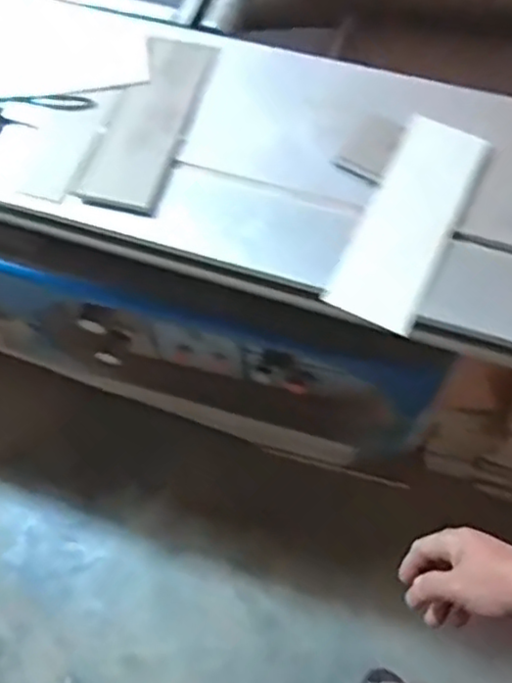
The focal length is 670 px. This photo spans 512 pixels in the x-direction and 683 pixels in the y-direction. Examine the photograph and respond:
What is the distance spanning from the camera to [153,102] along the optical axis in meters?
0.908

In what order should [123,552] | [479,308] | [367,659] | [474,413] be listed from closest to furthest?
1. [479,308]
2. [474,413]
3. [367,659]
4. [123,552]

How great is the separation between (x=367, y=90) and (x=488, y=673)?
1.144 m

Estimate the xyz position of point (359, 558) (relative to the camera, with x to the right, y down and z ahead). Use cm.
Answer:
(23.8, 49.7, 156.4)

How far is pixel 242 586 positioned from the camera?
4.819 feet

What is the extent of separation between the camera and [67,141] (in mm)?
876

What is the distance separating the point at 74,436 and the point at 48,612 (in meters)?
0.386

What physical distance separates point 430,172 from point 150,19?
0.490 metres

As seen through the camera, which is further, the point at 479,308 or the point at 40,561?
the point at 40,561

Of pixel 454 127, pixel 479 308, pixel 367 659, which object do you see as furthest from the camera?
pixel 367 659

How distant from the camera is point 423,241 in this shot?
0.799 m

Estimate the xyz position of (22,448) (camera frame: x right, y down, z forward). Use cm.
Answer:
(-55.2, 25.1, 157.5)

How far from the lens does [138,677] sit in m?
1.373

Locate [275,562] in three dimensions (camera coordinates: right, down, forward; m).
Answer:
(0.045, 0.513, 1.571)

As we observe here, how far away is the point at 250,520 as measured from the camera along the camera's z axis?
1.585 metres

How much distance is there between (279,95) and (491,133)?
0.914 ft

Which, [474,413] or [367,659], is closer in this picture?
[474,413]

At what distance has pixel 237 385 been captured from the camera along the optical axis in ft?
3.863

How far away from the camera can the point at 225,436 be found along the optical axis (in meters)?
1.597

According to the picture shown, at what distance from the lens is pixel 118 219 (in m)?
0.824

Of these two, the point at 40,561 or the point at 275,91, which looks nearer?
the point at 275,91

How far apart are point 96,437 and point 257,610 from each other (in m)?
0.533

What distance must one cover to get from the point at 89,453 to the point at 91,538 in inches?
7.63
